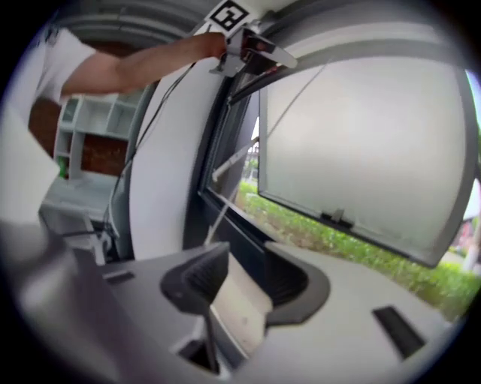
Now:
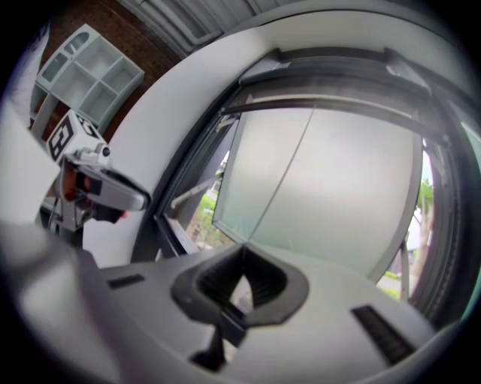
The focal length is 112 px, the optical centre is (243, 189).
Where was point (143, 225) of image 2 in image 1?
[189, 203]
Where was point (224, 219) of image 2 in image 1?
[270, 189]
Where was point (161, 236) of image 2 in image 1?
[207, 206]
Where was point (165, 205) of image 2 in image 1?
[207, 179]
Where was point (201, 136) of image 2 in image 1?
[226, 102]
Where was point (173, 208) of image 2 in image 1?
[215, 181]
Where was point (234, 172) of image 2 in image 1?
[270, 132]
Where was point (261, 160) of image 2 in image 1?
[296, 109]
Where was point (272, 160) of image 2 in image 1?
[308, 104]
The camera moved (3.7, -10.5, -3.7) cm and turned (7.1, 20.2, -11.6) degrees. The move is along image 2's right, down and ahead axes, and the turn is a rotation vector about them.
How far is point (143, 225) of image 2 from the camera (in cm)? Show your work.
In image 1: (189, 203)
Lens distortion: too large to triangulate
Estimated depth ~ 38.3 cm
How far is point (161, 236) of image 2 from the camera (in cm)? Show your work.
In image 1: (207, 206)
Lens distortion: too large to triangulate
Estimated depth ~ 33.1 cm
